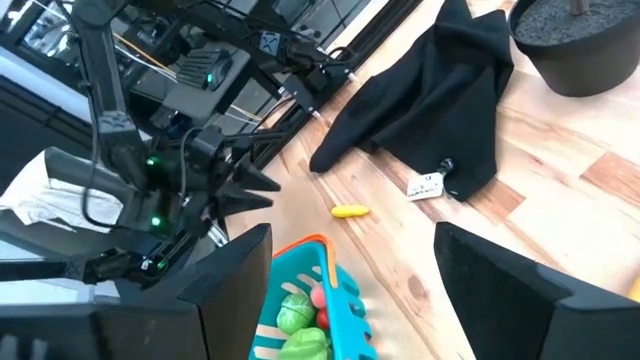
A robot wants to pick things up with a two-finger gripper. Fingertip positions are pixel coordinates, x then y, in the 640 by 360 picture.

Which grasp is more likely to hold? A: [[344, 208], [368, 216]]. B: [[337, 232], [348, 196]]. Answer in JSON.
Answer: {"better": "B", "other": "finger_hits_object"}

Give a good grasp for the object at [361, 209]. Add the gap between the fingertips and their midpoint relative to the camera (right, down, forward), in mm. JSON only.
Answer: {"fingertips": [[349, 223], [353, 202]], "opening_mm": 35, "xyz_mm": [39, 49, 488]}

